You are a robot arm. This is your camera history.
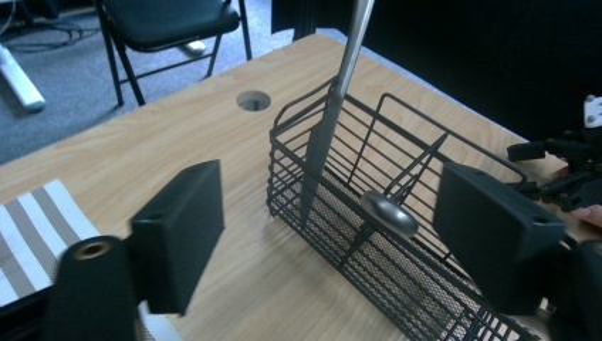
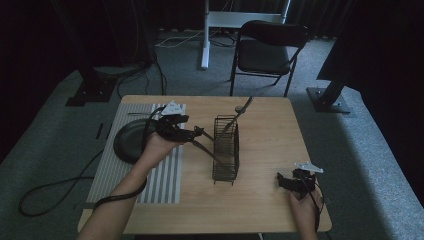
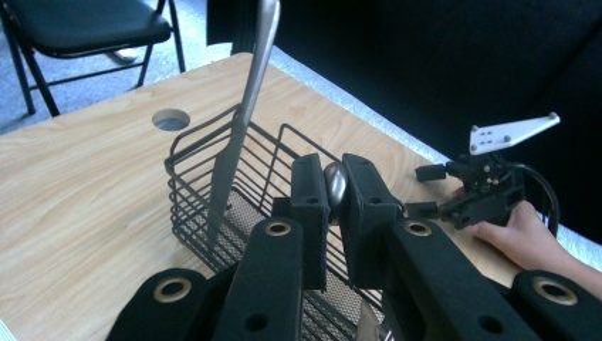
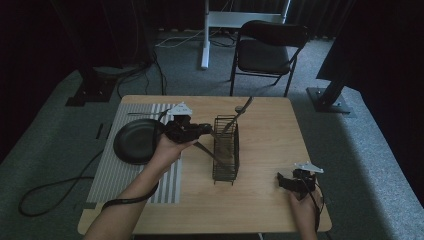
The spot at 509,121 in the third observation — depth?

108.0 centimeters

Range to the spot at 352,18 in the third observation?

124.8 centimeters

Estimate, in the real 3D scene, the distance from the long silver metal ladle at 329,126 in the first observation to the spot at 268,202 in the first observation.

9.9 centimeters

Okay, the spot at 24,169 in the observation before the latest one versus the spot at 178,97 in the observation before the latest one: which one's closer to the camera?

The spot at 24,169 in the observation before the latest one

